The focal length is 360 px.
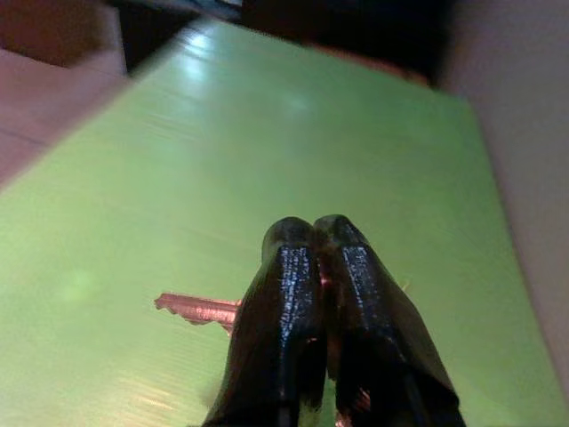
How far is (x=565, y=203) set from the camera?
1.051ft

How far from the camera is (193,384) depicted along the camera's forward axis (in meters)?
0.210

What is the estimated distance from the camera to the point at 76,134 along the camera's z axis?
341 mm

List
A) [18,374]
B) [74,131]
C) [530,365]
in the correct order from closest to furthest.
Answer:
[18,374] < [530,365] < [74,131]

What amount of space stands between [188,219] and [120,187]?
6.8cm

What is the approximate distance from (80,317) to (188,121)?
0.775ft

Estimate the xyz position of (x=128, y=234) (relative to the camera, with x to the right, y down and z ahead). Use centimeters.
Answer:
(-11.9, 1.7, 27.5)

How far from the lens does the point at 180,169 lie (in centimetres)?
33.6

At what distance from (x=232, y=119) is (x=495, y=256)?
307 millimetres

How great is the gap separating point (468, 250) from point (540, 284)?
0.066 meters

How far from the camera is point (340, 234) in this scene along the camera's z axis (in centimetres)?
8.2

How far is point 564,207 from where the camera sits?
0.321 m

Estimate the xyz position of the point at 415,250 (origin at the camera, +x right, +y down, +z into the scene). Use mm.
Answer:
(118, 35, 323)

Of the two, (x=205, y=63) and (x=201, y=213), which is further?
(x=205, y=63)

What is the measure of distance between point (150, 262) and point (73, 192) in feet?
0.321

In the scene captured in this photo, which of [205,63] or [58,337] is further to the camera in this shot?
[205,63]

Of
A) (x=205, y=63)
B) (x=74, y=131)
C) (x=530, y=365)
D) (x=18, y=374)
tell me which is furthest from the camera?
(x=205, y=63)

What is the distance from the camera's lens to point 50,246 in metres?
0.254

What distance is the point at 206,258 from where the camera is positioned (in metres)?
0.273

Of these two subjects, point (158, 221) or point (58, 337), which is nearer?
point (58, 337)

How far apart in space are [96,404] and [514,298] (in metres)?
0.320

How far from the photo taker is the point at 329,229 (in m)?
0.085

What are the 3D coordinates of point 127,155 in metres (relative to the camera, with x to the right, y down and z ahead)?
(-0.147, -0.053, 0.335)
